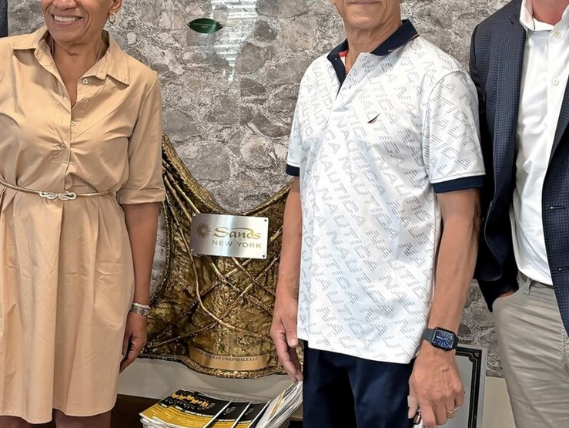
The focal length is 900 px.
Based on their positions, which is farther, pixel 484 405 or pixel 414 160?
pixel 484 405

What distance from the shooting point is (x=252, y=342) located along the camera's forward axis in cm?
251

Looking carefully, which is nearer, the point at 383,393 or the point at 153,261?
the point at 383,393

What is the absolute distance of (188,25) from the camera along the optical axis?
255 centimetres

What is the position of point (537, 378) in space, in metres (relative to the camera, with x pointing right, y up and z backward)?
(0.50, -0.33, -1.83)

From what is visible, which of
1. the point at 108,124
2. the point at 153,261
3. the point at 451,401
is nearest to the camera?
the point at 451,401

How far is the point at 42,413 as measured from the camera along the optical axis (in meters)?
2.14

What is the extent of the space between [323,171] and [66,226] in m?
0.66

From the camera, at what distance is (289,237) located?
6.87 feet

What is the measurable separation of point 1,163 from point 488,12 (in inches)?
50.6

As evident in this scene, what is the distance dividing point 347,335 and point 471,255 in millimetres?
301

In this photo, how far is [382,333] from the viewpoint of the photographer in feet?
6.07

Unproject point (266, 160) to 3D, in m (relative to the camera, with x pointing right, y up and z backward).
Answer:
(-0.05, 0.15, -2.54)

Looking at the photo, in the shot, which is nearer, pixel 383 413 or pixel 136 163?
pixel 383 413

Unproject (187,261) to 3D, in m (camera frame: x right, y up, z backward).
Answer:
(-0.28, -0.13, -2.55)

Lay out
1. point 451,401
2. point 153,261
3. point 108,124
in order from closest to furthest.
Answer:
point 451,401 < point 108,124 < point 153,261

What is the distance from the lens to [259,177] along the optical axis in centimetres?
254

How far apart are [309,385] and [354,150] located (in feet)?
1.73

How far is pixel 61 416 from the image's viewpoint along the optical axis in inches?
89.6

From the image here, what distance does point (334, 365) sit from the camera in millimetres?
1944

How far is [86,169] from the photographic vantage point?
2.11 meters

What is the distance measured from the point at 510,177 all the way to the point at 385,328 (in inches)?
15.4

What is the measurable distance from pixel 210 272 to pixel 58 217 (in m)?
0.54
